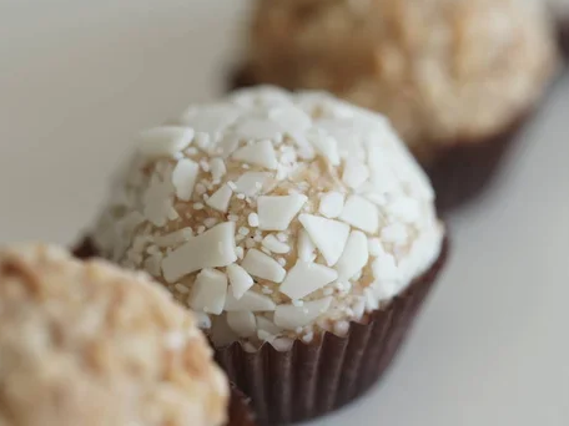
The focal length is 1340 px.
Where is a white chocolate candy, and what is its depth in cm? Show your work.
Position in the image: (275, 214)
Endpoints: (105, 209), (439, 222)
Size in pixels = √((439 − 105)² + (222 − 209)²) = 334 px
Real size ≈ 3.2 cm
Distance from the camera = focal length × real size ÷ size in pixels = 1340 × 3.2 ÷ 334 = 12.8 cm
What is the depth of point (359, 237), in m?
0.128
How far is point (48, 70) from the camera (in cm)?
18.4
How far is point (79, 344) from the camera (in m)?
0.105
